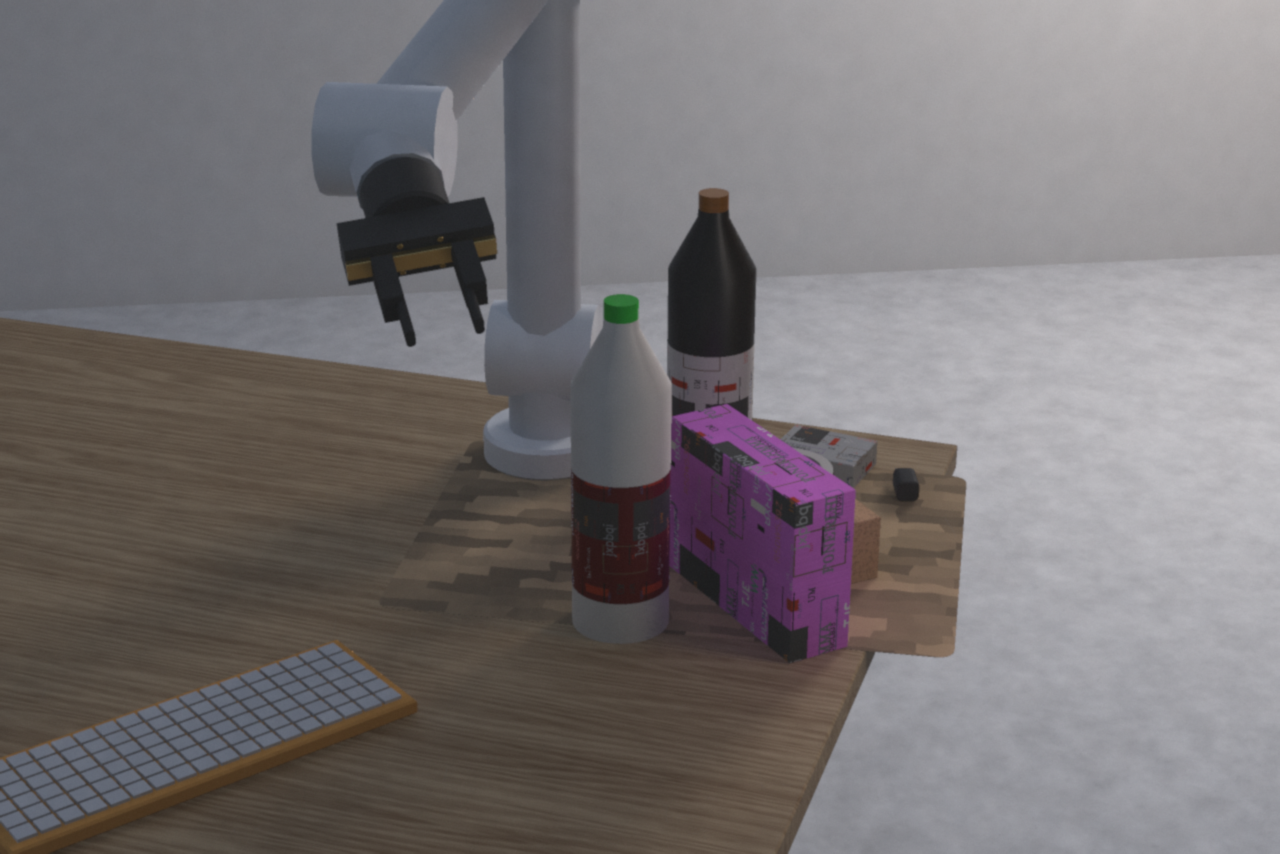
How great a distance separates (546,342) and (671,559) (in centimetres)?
28.0

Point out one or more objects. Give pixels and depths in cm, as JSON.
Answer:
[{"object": "keyboard", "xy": [189, 746], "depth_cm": 173.0}]

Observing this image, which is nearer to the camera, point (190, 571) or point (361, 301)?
point (190, 571)

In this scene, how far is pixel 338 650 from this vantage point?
1.869 meters

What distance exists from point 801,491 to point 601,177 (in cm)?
282.8

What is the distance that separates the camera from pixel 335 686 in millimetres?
1818

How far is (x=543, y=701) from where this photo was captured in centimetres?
182.7

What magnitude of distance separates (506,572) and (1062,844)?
43.47 inches

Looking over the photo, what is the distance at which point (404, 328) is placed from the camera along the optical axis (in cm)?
171.6

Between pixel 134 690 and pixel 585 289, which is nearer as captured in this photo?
pixel 134 690

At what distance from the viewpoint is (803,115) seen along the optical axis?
181.43 inches

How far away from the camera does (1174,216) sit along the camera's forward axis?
4.829m

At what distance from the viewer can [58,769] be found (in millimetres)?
1698

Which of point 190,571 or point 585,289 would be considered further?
point 585,289

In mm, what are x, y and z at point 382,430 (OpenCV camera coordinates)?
(-280, 4, 2334)

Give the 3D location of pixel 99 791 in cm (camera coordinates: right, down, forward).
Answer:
(-42.1, 28.4, 167.0)

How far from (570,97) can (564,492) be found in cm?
40.2

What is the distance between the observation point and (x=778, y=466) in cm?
189.0
